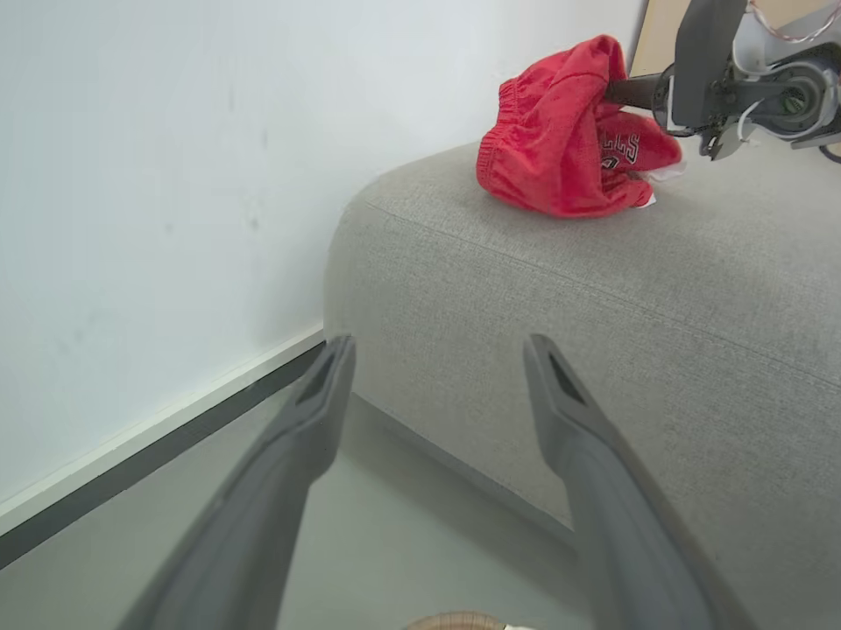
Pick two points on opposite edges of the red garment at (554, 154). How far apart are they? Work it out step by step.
True size ≈ 12.4 cm
Endpoints: (491, 192), (626, 112)
Size in the image = √((626 - 491)² + (192 - 112)²) = 157 px
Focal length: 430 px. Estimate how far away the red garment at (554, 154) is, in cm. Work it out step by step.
Distance = focal length · true size / size in the image = 430 · 12.4 / 157 = 34.0 cm
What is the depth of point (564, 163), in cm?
31.4
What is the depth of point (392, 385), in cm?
43.5
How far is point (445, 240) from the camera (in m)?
0.36
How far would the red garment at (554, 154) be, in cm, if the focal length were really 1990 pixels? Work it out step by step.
Distance = focal length · true size / size in the image = 1990 · 12.4 / 157 = 157.2 cm
